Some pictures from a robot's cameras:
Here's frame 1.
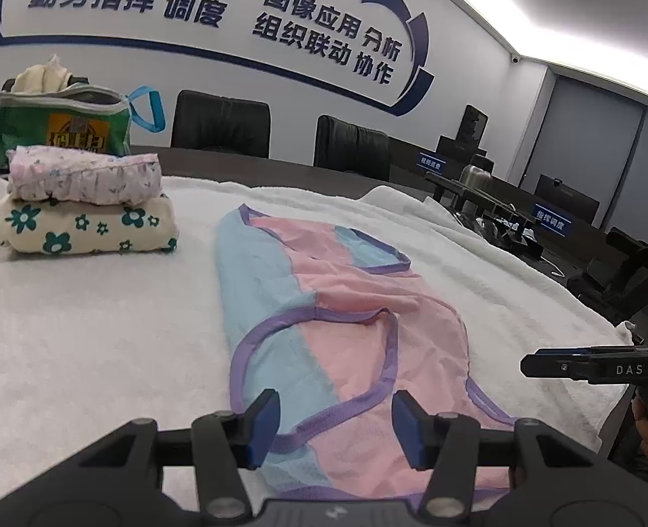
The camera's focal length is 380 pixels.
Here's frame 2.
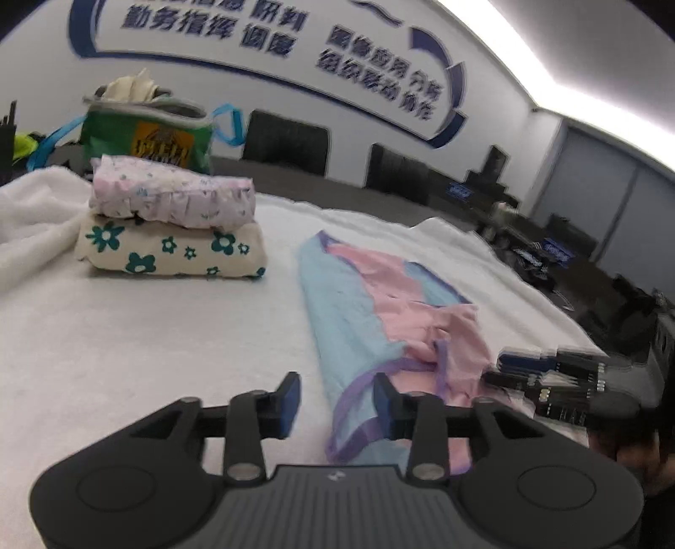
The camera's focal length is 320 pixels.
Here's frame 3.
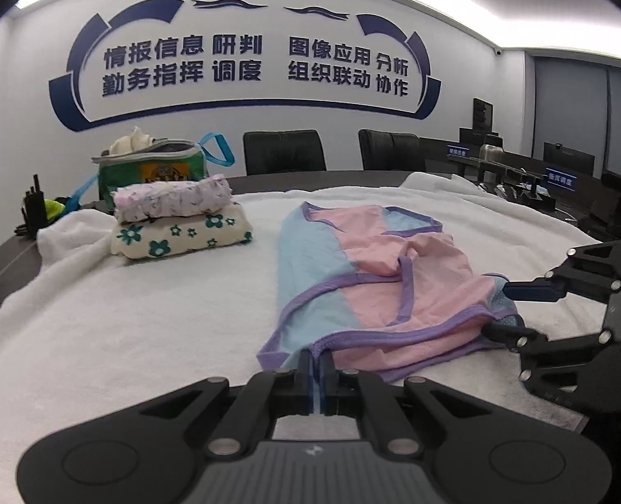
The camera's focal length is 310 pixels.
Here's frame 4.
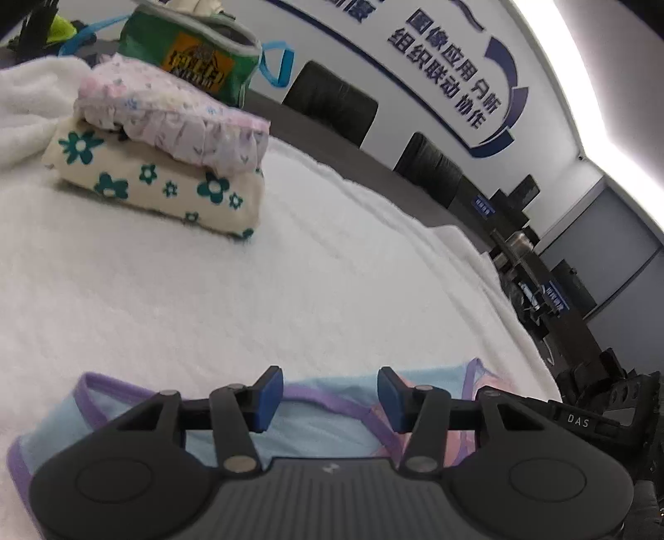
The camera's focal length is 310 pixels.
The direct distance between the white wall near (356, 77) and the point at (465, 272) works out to 216.6 cm.
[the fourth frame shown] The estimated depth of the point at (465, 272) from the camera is 65.5 cm.
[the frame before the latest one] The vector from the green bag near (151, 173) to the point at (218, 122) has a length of 202.7 cm.
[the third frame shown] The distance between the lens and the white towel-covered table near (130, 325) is 23.7 cm.
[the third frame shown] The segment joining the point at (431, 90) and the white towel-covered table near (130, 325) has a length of 373.0 cm.
